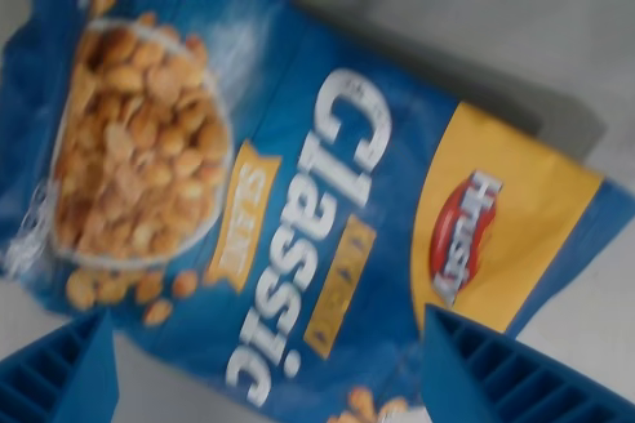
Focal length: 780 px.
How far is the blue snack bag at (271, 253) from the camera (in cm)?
29.1
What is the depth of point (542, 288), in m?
0.280
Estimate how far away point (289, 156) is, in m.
0.278
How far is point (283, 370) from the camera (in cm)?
30.4
